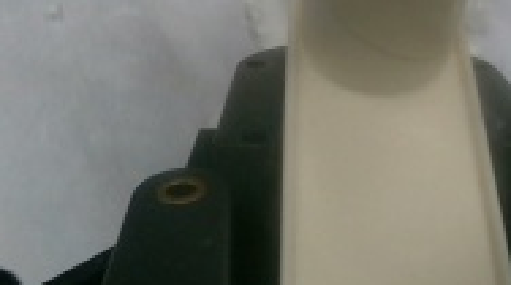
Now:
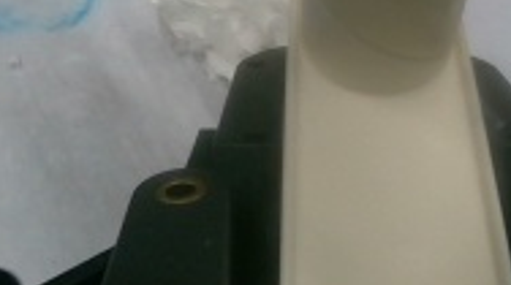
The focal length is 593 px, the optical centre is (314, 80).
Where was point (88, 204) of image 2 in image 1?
hidden
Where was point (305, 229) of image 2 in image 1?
moved
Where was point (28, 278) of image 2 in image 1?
out of view
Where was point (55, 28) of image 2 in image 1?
out of view
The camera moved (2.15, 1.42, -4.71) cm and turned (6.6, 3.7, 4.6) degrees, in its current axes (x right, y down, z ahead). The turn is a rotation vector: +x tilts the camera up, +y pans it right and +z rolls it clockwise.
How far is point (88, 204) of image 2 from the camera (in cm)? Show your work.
Same point in image 1: hidden, so can't triangulate
Depth by eye: about 20.6 cm
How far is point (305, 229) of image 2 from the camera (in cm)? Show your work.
Same point in image 1: it moved, so can't triangulate
Depth by eye: about 7.5 cm
